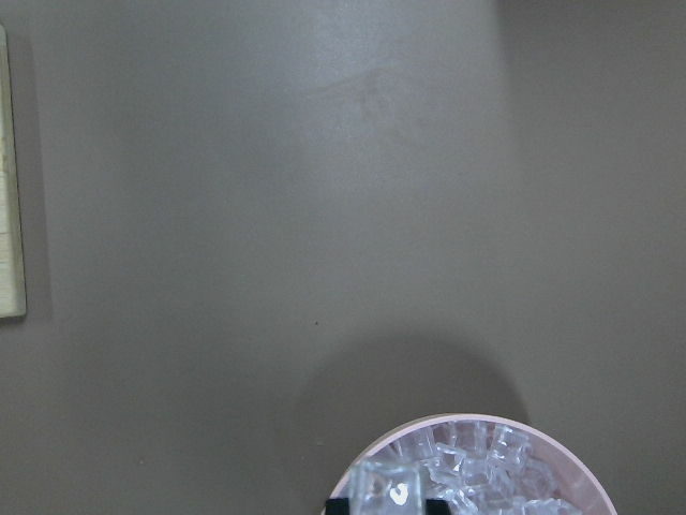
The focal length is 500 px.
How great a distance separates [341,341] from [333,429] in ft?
0.228

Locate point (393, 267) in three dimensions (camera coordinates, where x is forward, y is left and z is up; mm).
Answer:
(408, -41, -10)

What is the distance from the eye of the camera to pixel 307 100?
1.372 ft

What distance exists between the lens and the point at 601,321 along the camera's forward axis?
41.1cm

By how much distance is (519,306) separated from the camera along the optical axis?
41.0 cm

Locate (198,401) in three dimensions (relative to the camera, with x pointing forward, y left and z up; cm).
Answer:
(39.3, 11.5, -11.6)

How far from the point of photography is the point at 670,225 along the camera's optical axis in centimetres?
42.0

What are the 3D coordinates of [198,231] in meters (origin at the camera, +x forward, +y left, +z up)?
(0.405, 0.119, 0.020)

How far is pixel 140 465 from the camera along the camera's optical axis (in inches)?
15.25

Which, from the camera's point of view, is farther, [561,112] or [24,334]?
[561,112]

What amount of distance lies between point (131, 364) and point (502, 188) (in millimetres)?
335

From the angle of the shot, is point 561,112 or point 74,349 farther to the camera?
point 561,112

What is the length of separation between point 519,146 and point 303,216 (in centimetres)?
19.2

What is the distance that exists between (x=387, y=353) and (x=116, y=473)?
23.2cm

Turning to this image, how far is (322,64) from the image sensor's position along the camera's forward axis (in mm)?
421

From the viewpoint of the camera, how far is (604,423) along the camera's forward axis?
404 millimetres

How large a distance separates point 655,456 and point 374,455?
0.838 feet

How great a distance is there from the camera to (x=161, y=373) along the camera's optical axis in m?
0.394

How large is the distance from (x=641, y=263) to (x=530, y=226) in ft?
0.326

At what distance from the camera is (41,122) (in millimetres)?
408
